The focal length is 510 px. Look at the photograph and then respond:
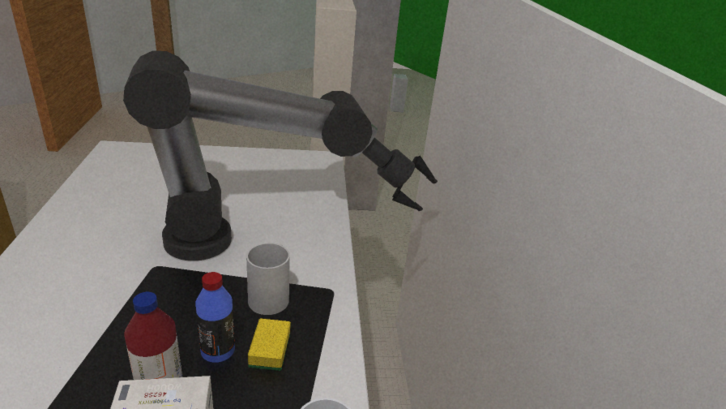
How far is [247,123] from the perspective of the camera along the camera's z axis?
3.307 feet

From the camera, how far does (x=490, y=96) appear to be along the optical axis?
1.048 meters

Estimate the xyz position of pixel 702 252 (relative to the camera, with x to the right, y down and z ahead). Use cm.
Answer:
(32.0, 4.6, 47.9)

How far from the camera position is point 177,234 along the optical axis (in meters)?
1.034

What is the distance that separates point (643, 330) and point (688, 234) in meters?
0.124

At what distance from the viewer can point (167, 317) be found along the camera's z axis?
72.3cm

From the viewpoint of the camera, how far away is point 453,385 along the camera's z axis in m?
1.233

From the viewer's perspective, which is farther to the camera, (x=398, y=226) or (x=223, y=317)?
(x=398, y=226)

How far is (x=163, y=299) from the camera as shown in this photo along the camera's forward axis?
96.3cm

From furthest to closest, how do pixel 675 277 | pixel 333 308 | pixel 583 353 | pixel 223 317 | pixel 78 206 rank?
pixel 78 206 > pixel 333 308 > pixel 223 317 > pixel 583 353 > pixel 675 277

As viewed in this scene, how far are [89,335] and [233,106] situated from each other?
1.569 feet

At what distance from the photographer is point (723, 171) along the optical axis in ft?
1.499

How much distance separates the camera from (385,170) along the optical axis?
3.770 ft

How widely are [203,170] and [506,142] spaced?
1.966 ft

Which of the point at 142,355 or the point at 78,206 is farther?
the point at 78,206

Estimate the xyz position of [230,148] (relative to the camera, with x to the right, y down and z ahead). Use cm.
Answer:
(-40.2, -16.9, 153.8)

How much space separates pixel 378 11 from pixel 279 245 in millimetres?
1555
